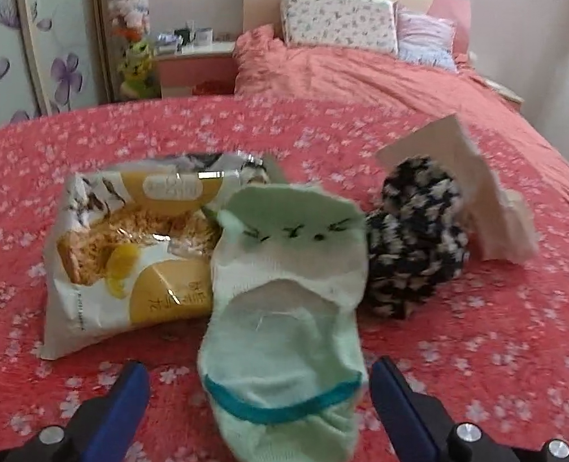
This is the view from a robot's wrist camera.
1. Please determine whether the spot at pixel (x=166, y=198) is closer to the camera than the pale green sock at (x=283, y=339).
Nope.
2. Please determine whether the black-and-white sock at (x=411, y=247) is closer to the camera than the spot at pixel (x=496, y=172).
Yep.
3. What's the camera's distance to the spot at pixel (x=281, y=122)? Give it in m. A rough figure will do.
0.31 m.
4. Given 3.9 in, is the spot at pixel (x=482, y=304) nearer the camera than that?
Nope.
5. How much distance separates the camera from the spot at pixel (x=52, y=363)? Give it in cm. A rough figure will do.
12 cm.
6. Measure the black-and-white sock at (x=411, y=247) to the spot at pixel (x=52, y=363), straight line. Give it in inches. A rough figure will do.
7 in.
